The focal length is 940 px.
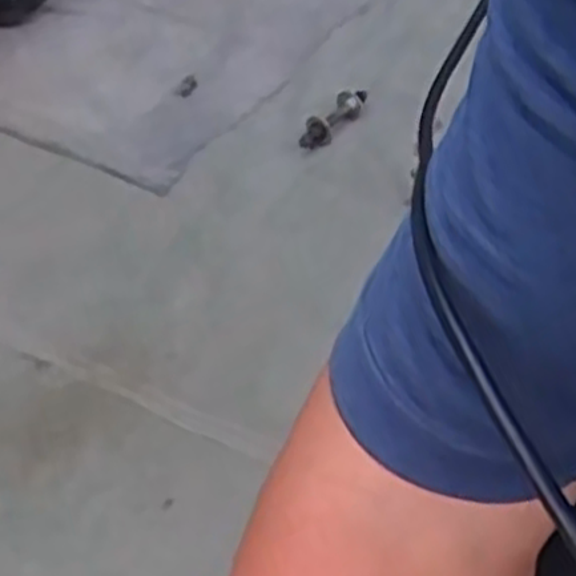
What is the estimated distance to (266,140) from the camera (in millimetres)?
1161

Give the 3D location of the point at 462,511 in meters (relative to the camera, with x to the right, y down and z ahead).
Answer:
(0.050, 0.064, 0.272)

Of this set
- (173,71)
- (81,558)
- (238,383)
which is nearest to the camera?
(81,558)

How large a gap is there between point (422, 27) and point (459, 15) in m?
0.088

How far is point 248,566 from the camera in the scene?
277 millimetres

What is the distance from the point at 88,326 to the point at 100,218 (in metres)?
0.145

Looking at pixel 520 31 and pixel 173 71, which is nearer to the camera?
pixel 520 31

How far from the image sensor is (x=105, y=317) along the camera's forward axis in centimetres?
103.3

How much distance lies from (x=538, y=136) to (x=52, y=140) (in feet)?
3.628

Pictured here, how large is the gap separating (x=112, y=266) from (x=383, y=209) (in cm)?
31.7

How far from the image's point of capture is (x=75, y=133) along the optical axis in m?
1.228

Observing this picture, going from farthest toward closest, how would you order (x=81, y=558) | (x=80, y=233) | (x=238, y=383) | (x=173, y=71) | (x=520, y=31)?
(x=173, y=71), (x=80, y=233), (x=238, y=383), (x=81, y=558), (x=520, y=31)

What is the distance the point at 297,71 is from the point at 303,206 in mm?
258

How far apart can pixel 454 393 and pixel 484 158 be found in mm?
63

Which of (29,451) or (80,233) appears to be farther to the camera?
(80,233)

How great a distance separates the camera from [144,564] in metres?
0.843

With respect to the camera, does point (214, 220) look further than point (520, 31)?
Yes

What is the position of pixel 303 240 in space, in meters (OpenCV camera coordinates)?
(0.019, -0.055, 1.091)

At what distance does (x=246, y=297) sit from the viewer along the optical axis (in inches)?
41.15

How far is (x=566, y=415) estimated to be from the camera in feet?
0.818

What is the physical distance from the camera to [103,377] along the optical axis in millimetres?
982

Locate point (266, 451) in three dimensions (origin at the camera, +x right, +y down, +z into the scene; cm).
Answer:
(-2.0, 15.7, 91.4)

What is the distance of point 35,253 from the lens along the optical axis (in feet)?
3.588
